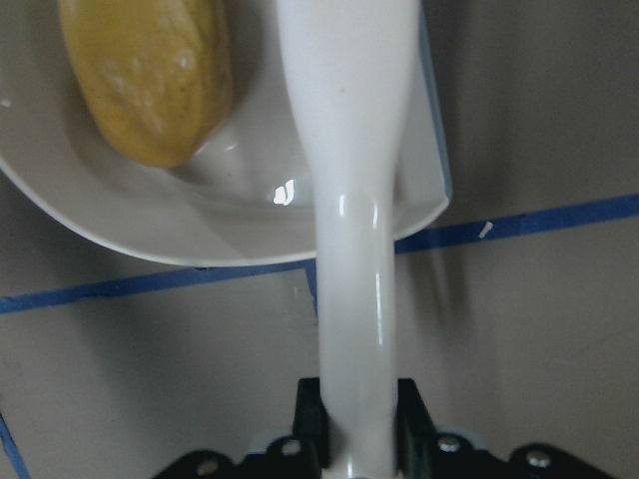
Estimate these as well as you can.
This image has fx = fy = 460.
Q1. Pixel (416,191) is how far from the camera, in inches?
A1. 8.0 inches

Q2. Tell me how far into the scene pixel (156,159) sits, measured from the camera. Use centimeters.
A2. 19.0 centimeters

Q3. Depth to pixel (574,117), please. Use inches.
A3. 7.4 inches

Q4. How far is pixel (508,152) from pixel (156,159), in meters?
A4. 0.148 meters

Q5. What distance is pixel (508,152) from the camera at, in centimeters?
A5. 19.7 centimeters

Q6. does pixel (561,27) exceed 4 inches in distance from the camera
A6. Yes

